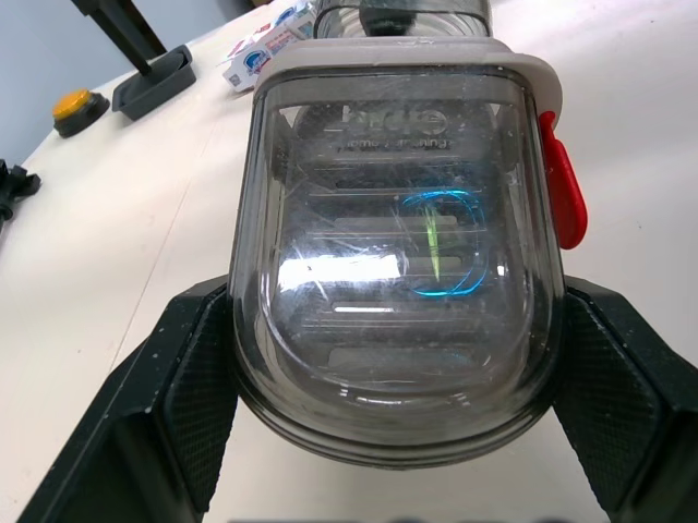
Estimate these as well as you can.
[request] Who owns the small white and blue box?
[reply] Can't tell from the photo.
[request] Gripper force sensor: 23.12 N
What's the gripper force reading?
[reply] 23.12 N
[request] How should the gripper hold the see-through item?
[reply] Grip it gently and evenly on both sides so the plastic doesn't crack or slip.
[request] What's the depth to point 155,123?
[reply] 0.504m
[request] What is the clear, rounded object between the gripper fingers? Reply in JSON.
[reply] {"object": "transparent plastic container"}
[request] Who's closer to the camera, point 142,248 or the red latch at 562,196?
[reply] the red latch at 562,196
